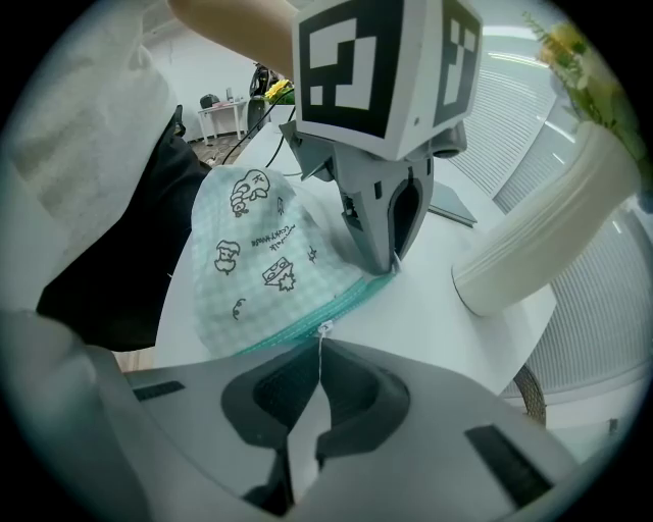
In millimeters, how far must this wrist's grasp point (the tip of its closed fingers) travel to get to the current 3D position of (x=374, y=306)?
65

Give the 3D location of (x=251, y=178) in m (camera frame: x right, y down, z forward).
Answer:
(-0.061, -0.070, 0.115)

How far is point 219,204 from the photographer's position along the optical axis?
115 mm

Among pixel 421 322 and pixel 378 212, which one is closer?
pixel 378 212

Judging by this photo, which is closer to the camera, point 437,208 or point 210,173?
point 210,173

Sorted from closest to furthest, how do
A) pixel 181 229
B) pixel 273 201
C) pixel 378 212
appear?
pixel 378 212 → pixel 273 201 → pixel 181 229

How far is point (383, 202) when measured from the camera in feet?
0.33

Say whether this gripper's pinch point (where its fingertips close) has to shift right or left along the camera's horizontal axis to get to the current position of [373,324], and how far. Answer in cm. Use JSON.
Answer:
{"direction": "right", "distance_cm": 5.2}

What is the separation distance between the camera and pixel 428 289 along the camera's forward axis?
0.512 feet

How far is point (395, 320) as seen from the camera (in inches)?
5.20

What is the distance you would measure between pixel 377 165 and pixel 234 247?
0.11 m

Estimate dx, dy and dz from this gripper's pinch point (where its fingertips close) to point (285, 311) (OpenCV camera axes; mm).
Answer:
(-20, -18, -4)

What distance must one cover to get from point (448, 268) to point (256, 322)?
0.769ft

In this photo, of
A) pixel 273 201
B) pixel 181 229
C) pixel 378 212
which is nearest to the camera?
pixel 378 212

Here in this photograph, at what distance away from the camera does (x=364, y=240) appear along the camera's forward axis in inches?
4.93

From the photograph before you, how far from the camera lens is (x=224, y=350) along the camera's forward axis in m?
0.08

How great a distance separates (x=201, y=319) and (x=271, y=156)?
1.166 ft

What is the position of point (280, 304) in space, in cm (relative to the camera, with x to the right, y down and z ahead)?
(-3.0, 3.0, 10.2)

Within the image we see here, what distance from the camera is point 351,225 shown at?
0.12 meters

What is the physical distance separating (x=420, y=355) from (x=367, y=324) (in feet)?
0.20

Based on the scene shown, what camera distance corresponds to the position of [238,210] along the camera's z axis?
0.11 meters

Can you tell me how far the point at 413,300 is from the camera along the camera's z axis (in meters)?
0.15

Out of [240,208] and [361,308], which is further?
[361,308]

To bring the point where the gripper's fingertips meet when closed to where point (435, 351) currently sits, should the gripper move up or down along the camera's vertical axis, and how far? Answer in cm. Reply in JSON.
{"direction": "down", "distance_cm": 3.4}

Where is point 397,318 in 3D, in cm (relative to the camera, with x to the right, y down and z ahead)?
(7.0, 5.4, 13.3)

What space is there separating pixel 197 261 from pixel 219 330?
0.213 feet

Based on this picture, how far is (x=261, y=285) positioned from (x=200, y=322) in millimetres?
50
